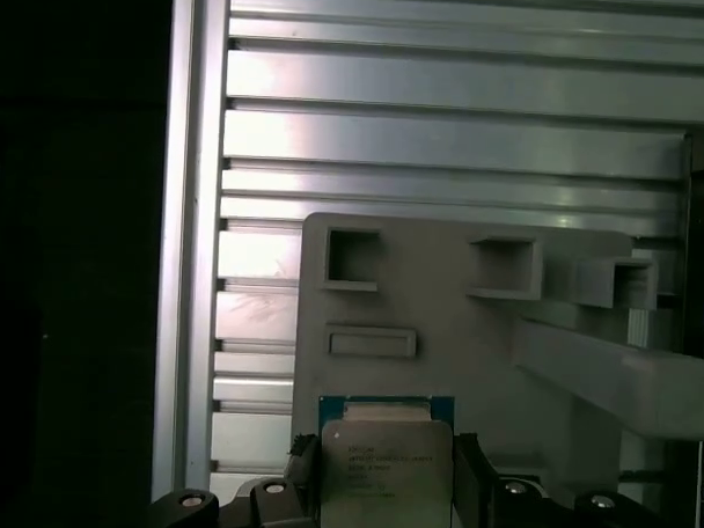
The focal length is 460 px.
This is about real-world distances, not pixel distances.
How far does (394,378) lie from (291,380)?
67 millimetres

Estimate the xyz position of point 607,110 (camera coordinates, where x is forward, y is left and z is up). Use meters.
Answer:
(0.306, -0.172, 0.103)

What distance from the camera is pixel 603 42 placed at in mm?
306

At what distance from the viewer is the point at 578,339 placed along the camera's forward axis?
217 millimetres

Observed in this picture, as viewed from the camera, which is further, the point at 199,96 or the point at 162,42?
the point at 162,42

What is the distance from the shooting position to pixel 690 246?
0.946 feet

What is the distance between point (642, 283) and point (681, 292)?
0.173ft

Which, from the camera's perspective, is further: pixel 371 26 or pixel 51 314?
pixel 51 314

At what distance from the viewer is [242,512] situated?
0.107 metres

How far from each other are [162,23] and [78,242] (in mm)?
561

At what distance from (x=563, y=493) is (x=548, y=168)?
215 mm

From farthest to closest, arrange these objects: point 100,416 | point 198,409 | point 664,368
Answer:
point 100,416 > point 198,409 > point 664,368

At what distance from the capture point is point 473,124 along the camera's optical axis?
0.304 meters

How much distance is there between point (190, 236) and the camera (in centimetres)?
30.1

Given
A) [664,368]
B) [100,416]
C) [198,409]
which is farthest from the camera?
[100,416]

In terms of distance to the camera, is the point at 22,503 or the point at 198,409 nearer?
the point at 198,409

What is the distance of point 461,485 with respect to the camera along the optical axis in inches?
5.41

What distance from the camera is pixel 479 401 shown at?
0.971 ft

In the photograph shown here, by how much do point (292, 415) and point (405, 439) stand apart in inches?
6.30

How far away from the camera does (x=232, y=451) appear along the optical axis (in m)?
0.299

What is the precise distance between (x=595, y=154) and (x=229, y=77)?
249 mm

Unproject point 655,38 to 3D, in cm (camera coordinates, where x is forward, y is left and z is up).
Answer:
(30.7, -20.6, 15.3)

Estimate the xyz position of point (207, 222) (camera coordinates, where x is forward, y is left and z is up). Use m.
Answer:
(0.299, 0.094, 0.027)
